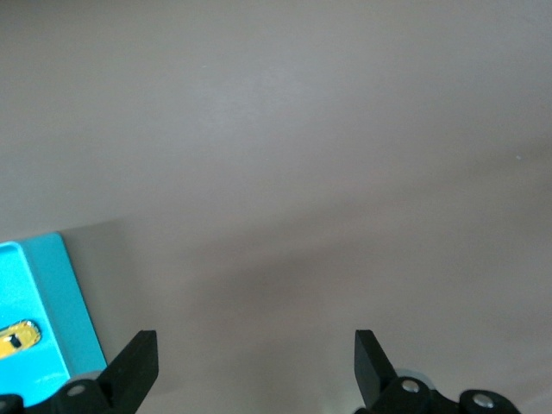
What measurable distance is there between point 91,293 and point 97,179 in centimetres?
19.9

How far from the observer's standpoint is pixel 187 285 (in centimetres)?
57.8

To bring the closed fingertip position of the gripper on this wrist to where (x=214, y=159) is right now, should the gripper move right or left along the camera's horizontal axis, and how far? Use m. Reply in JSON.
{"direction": "left", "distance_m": 0.093}

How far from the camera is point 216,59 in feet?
1.67

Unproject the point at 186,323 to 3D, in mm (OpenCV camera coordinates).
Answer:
(-163, 201, 592)

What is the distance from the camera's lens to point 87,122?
0.52m

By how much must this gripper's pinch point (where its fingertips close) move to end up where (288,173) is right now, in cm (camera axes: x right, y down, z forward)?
(2.6, -12.3, 38.4)

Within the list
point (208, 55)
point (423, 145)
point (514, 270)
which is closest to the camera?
point (208, 55)

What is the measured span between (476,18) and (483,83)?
98mm

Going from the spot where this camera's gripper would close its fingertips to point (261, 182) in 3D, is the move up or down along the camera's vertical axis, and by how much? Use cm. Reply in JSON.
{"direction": "up", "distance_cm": 10.9}

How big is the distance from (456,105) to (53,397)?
1.997 ft

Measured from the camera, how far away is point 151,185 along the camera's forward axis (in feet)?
1.78

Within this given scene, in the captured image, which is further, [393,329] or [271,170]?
[393,329]

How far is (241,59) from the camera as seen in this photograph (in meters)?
0.51

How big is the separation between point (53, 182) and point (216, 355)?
406 mm

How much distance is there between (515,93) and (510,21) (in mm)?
110

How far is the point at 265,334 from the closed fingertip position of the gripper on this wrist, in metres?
0.47

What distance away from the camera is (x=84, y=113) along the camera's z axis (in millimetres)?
516

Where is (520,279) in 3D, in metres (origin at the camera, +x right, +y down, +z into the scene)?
(0.441, 0.126, 0.604)

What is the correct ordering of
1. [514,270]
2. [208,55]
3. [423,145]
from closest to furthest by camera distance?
[208,55] < [423,145] < [514,270]

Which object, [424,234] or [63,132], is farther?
[424,234]

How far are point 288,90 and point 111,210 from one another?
1.139 ft

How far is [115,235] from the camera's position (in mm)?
556

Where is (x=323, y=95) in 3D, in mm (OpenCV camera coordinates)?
(71, -182, 526)

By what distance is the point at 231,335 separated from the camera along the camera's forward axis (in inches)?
23.64

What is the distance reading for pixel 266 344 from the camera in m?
0.61

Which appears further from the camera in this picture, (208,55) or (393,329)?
(393,329)
